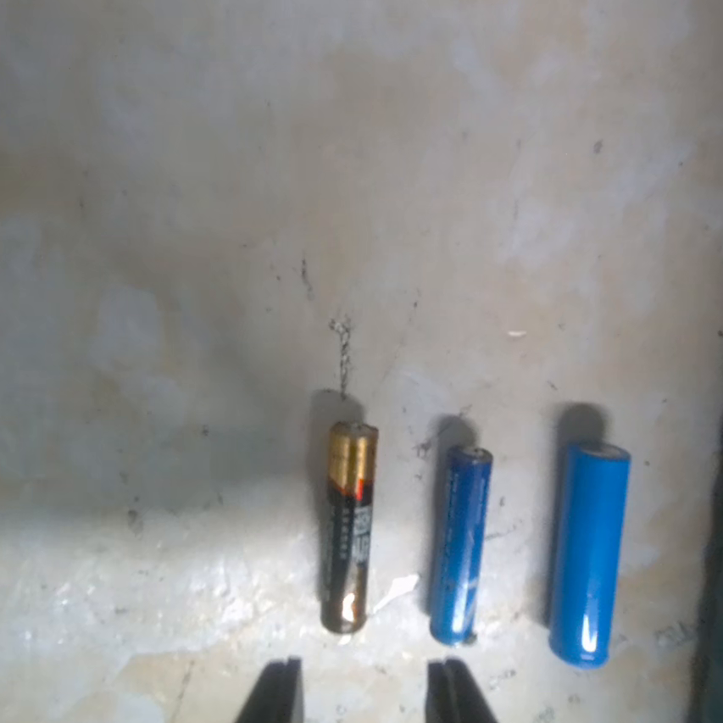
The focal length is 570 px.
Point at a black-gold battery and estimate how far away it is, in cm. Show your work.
Pixel: (351, 529)
Endpoints: (340, 634), (353, 421)
Size in pixels = sqrt((353 - 340)^2 + (634 - 421)^2) = 213 px
True size ≈ 4.5 cm
Distance from the camera = focal length * true size / size in pixels = 570 * 4.5 / 213 = 12.0 cm
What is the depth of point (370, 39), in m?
0.12
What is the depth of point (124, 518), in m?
0.12
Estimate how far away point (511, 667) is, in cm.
14.4
